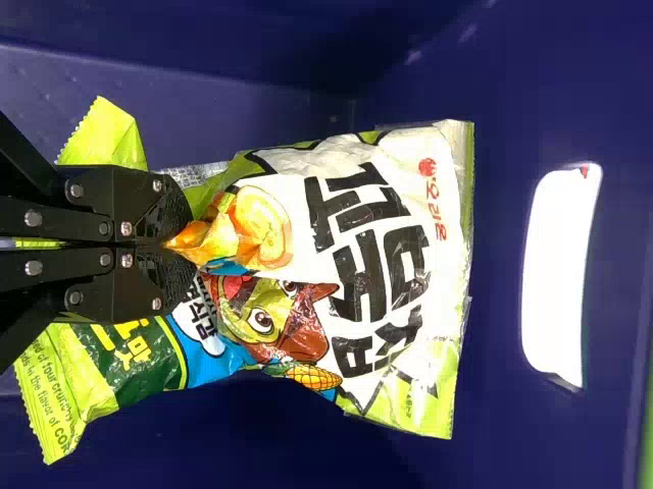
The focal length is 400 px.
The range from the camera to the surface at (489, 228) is 23 cm.
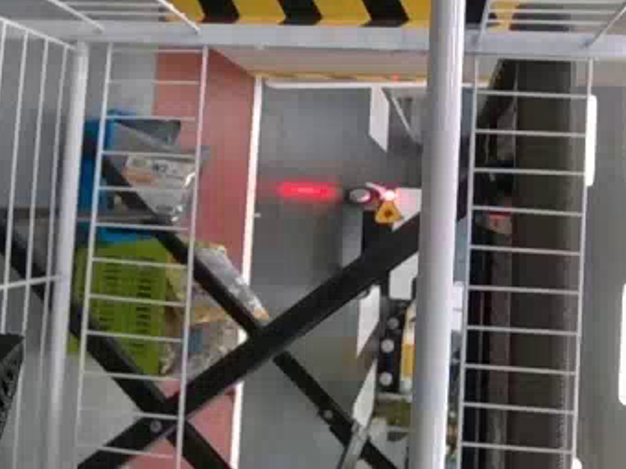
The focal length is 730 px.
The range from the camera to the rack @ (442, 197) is 23 cm.
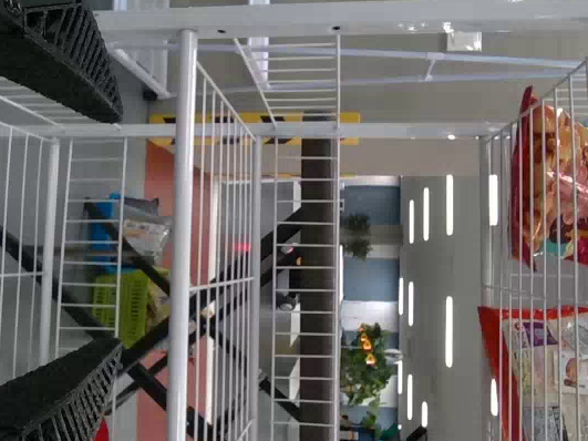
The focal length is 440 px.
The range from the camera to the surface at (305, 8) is 26 cm.
